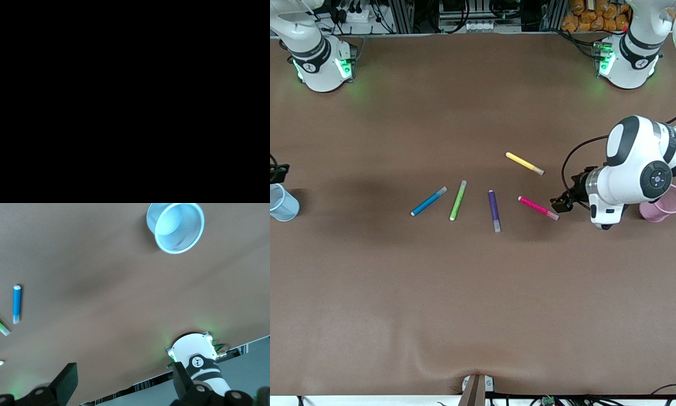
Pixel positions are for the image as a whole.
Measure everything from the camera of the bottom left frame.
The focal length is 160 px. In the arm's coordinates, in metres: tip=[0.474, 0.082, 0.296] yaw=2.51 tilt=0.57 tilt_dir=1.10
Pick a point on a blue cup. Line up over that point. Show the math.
Blue cup: at (176, 227)
Where the gripper would land: (116, 252)
Error right in the image ≈ 0.138 m
Error up in the image ≈ 0.053 m
Image right, in the arm's axes = (cos(yaw), sin(yaw)) = (cos(2.51), sin(2.51)) = (-0.807, 0.590)
Image up, in the arm's axes = (-sin(yaw), cos(yaw)) = (-0.590, -0.807)
Move = error right × image right + error up × image up = 0.138 × (-0.807, 0.590) + 0.053 × (-0.590, -0.807) = (-0.143, 0.039) m
Goal = tip + move = (0.474, 0.082) + (-0.143, 0.039) = (0.331, 0.121) m
Length of the move = √((-0.143)² + 0.039²) = 0.148 m
Lined up before moving (within 0.02 m)? 0.148 ≥ 0.02, so no
